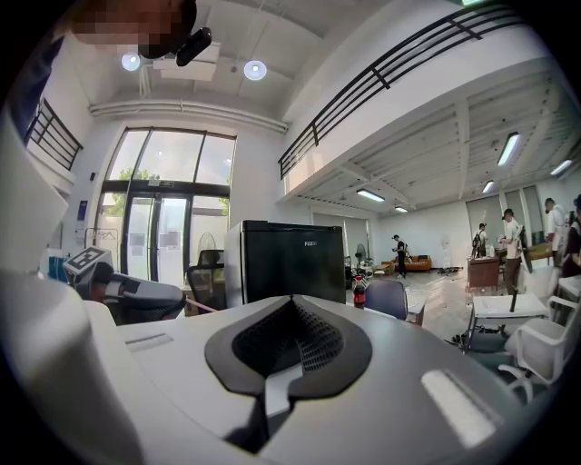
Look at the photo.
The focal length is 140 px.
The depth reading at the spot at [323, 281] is 44cm.
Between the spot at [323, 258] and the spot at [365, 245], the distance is 561cm.
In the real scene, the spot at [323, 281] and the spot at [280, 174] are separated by 368cm, point to point.
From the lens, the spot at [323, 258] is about 46cm away.
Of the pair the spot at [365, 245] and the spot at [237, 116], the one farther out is the spot at [365, 245].
